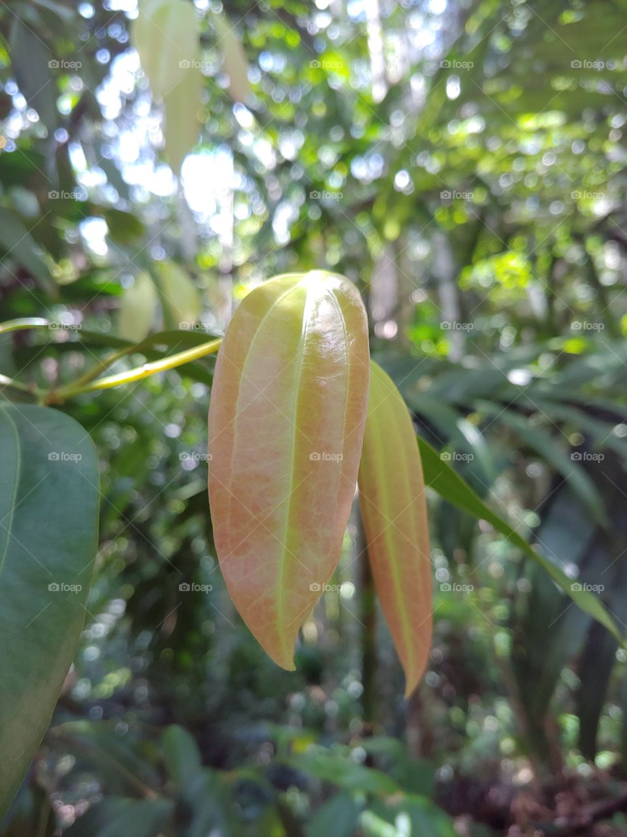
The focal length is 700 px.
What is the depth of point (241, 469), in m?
0.176
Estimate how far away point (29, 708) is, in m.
0.167
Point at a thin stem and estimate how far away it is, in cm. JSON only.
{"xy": [136, 373], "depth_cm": 22.7}
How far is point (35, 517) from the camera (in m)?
0.193
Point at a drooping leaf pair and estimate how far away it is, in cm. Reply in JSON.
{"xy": [313, 465], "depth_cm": 17.6}
